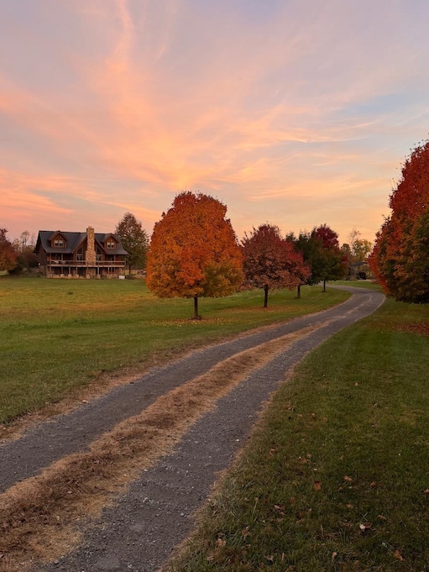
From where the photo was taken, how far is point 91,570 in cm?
430

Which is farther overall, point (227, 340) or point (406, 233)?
point (406, 233)

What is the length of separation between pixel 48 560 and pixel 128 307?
3364 cm

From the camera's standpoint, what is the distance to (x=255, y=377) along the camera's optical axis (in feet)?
39.9

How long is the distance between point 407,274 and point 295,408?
15.3m

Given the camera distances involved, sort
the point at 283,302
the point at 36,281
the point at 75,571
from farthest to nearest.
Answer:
the point at 36,281 → the point at 283,302 → the point at 75,571

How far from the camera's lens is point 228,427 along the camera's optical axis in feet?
27.1

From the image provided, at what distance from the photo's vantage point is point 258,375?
12.4 m

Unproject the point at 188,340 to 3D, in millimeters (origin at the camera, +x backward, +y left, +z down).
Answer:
(-17933, 1221, 2594)

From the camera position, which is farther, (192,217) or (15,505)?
(192,217)

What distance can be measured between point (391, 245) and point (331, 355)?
1407 cm

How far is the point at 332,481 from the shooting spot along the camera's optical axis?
20.0ft

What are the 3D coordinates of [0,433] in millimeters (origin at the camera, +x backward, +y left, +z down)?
(-7806, 4320, 2984)

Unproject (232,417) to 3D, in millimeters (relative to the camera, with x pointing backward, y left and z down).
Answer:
(-8834, -441, 3077)

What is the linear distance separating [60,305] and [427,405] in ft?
121

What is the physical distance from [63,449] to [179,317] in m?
22.3

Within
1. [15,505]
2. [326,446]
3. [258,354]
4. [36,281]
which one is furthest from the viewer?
[36,281]

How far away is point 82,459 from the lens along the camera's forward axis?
6771 mm

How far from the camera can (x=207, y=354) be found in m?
15.1

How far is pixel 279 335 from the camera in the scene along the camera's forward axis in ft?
64.3

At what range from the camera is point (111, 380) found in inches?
459

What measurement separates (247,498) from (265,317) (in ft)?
74.2

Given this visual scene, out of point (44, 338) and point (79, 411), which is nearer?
point (79, 411)
